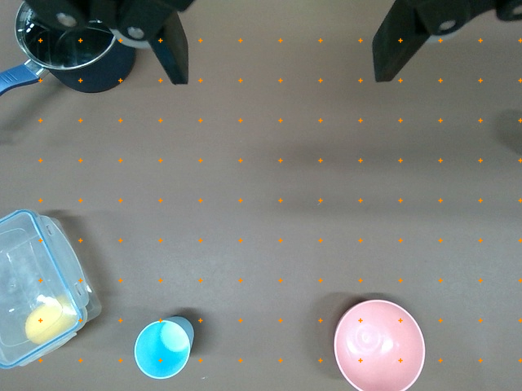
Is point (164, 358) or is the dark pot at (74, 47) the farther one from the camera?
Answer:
The dark pot at (74, 47)
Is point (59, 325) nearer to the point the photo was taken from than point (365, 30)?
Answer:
Yes
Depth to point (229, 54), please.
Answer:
60.5 centimeters
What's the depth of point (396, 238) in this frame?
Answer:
54.5 centimeters
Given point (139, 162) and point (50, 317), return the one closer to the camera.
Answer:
Point (50, 317)
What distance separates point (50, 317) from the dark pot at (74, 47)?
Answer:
45.9 centimeters
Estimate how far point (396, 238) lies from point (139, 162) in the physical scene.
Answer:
47.2 centimeters
